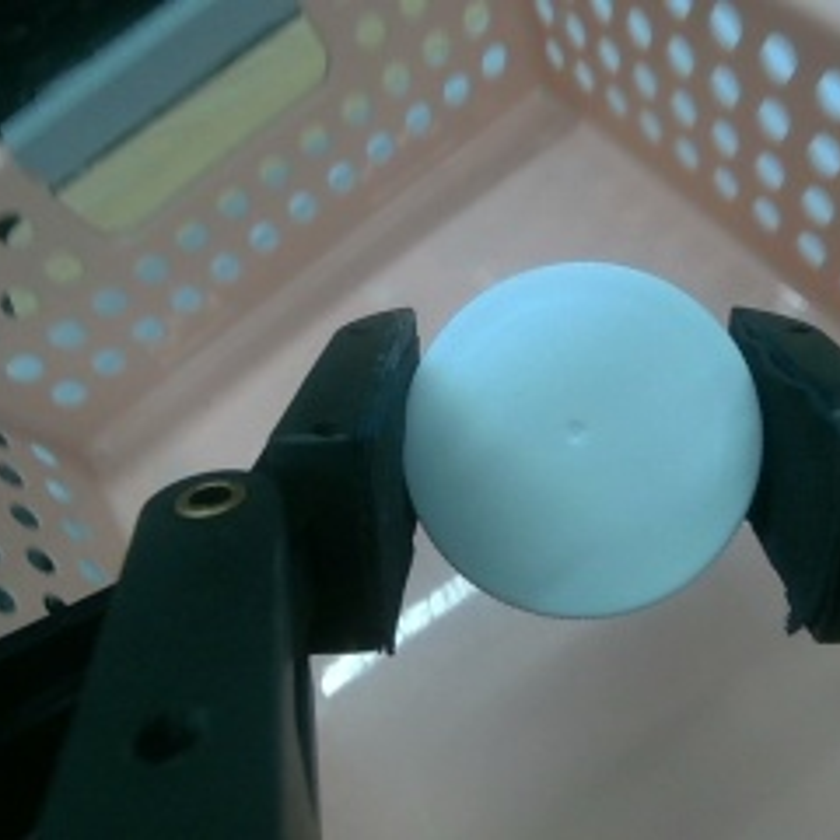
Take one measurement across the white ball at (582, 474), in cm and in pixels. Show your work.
Real span: about 4.4 cm
Endpoints: (582, 264), (582, 617)
Apparent span = 617 - 264 = 353 px
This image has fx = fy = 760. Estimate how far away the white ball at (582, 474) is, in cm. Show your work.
Distance = focal length * real span / apparent span = 760 * 4.4 / 353 = 9.5 cm
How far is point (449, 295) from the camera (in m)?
0.23
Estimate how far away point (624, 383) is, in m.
0.09
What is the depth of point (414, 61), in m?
0.21
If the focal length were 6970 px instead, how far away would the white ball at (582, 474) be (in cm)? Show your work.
Distance = focal length * real span / apparent span = 6970 * 4.4 / 353 = 86.9 cm
